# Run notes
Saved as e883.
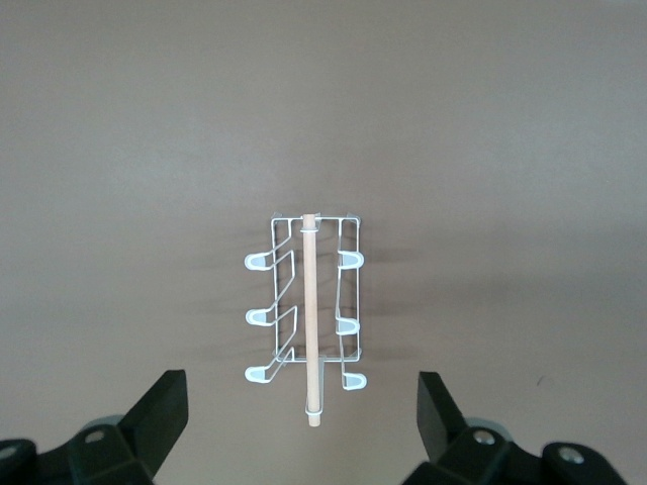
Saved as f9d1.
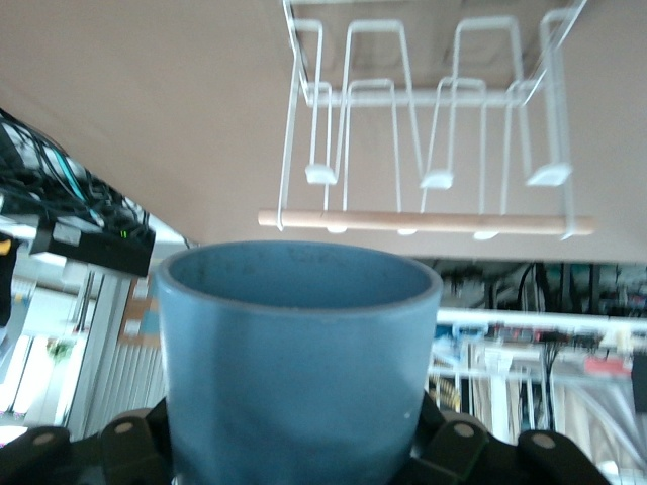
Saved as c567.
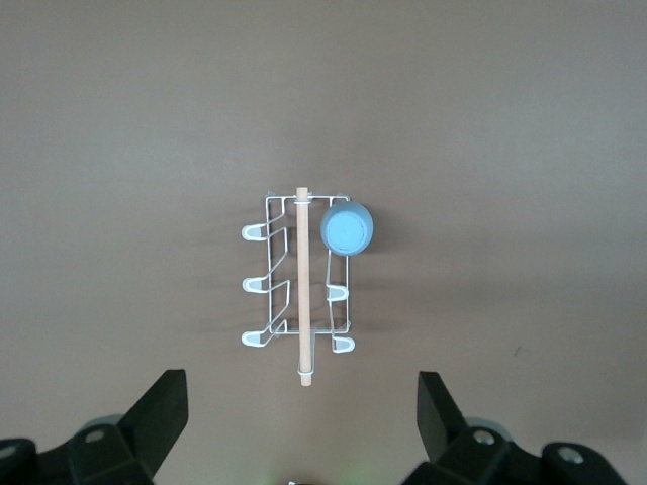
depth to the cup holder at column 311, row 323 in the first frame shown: 44.4 centimeters
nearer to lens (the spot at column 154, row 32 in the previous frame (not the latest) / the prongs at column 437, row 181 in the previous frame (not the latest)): The prongs at column 437, row 181 in the previous frame (not the latest)
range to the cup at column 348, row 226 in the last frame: 48.4 centimeters
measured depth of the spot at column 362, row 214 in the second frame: 30.5 centimeters
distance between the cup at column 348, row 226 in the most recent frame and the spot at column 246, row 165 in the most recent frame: 24.2 centimeters
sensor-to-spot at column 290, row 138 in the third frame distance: 62.8 centimeters
